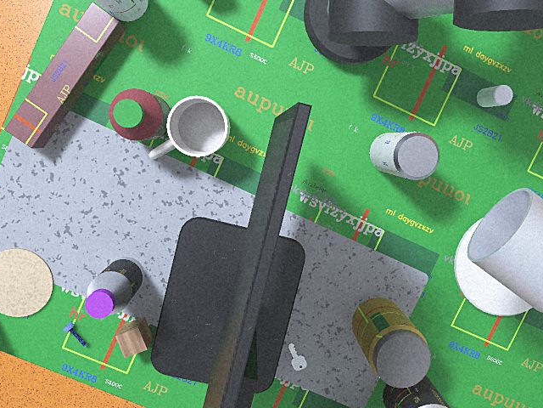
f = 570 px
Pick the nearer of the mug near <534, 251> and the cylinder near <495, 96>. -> the mug
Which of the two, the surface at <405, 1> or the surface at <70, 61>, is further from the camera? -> the surface at <70, 61>
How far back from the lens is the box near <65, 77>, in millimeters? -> roughly 683 mm
